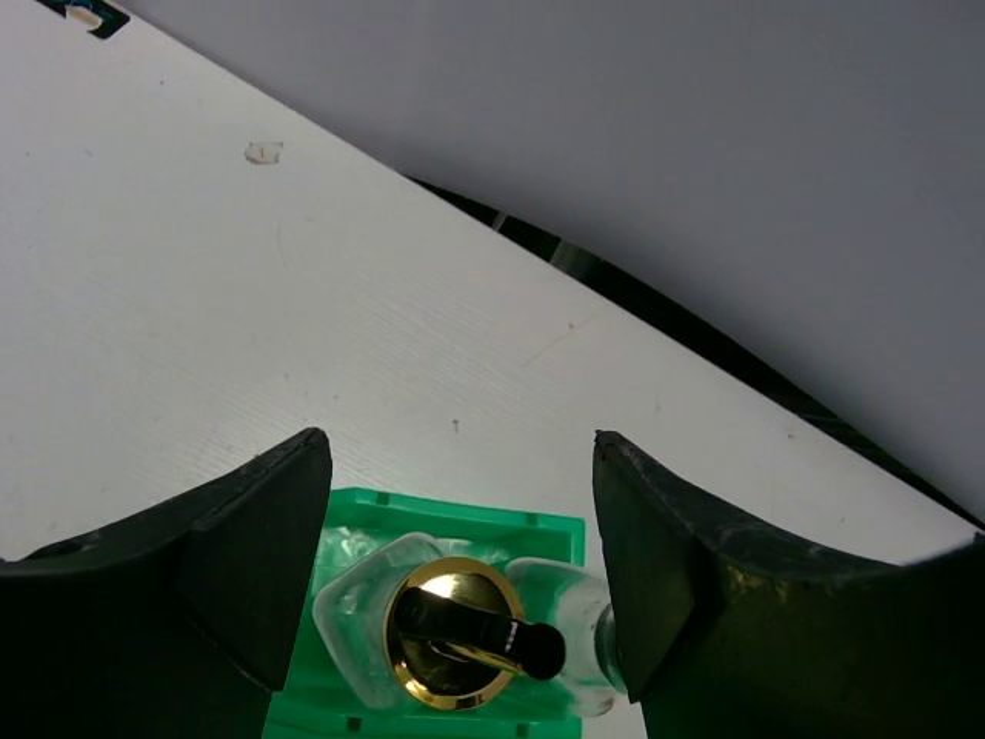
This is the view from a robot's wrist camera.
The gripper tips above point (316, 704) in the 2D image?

Yes

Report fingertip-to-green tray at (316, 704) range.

Roughly 233 mm

